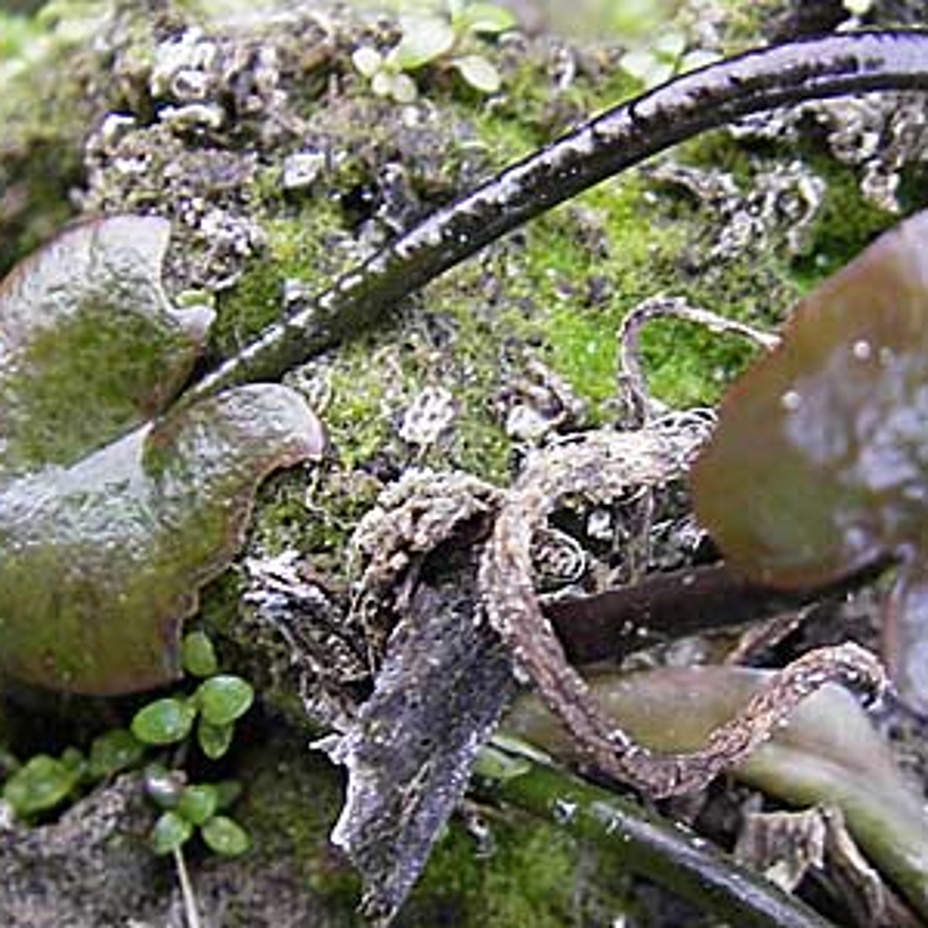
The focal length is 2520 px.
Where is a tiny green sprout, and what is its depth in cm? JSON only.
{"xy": [193, 815], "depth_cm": 15.5}
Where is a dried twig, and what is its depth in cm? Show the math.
Location: (545, 651)
Endpoints: (527, 468), (734, 762)
Size in the image = √((734 - 527)² + (762 - 468)²) = 360 px
Actual size ≈ 2.0 cm
Depth = focal length · actual size / size in the image = 2520 · 2.0 / 360 = 14.0 cm
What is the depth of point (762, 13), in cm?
16.9
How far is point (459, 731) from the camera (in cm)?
14.4
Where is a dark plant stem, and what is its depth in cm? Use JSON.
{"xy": [641, 143], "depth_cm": 15.2}
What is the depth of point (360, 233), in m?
0.16
